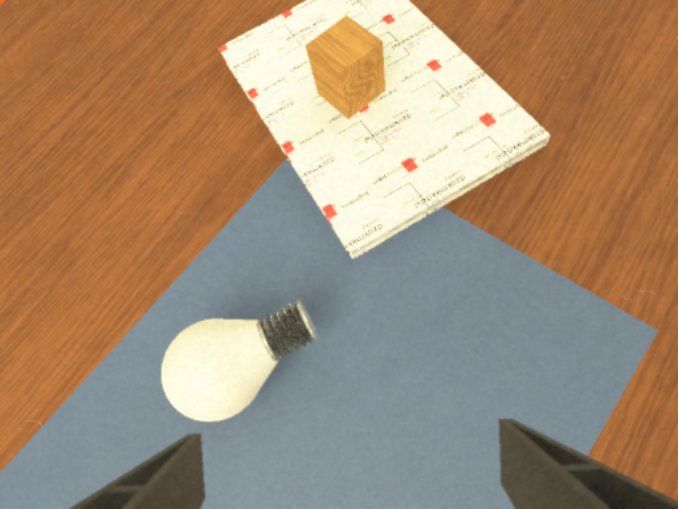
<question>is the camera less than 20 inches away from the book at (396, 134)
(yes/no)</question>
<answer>Yes.</answer>
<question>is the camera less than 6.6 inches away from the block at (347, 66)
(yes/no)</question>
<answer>No.</answer>
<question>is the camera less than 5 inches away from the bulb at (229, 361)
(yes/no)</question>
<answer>No.</answer>
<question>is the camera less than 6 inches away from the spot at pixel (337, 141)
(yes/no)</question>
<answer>No.</answer>
